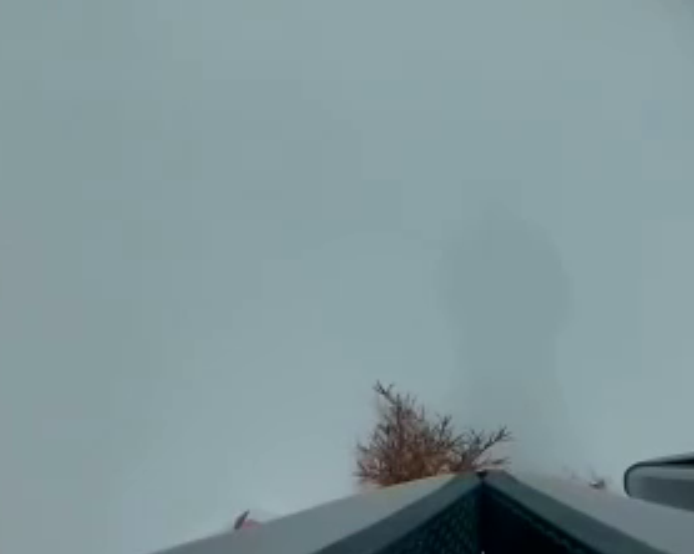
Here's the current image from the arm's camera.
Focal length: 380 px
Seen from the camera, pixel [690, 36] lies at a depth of seven hundred three millimetres.
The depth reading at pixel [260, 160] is six hundred fifty-seven millimetres.
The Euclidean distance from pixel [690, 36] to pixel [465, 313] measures one thousand one hundred fourteen millimetres.
